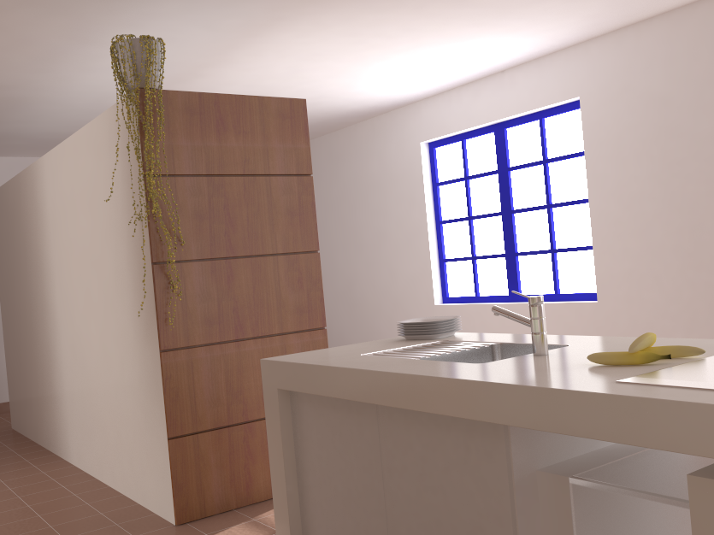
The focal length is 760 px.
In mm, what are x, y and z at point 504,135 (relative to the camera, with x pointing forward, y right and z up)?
(5979, 1166, 1041)

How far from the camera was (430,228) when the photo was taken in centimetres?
668

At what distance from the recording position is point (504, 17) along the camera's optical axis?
14.8 feet

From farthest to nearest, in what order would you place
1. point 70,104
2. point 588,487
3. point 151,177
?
1. point 70,104
2. point 151,177
3. point 588,487

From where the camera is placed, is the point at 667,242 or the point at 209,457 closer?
the point at 209,457

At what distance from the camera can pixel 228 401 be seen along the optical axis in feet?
11.9

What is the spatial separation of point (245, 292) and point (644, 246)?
2.72 metres

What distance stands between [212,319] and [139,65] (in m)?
1.20

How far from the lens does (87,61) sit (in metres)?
4.64

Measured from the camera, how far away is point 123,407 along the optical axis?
394 cm

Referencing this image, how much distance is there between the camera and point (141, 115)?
3.44 metres

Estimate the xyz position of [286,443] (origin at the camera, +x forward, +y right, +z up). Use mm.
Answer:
(2683, -251, -625)

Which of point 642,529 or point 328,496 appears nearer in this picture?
point 642,529

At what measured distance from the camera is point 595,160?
204 inches

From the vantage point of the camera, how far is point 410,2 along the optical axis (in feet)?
13.5

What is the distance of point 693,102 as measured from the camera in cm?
459

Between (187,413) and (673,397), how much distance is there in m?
2.51

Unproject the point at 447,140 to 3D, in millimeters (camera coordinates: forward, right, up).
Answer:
(6512, 778, 1090)

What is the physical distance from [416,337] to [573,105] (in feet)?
10.4

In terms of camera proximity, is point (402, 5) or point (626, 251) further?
point (626, 251)

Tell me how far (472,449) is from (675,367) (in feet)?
1.76

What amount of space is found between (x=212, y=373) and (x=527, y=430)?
2021mm

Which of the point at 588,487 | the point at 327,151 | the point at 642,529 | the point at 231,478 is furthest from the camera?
the point at 327,151
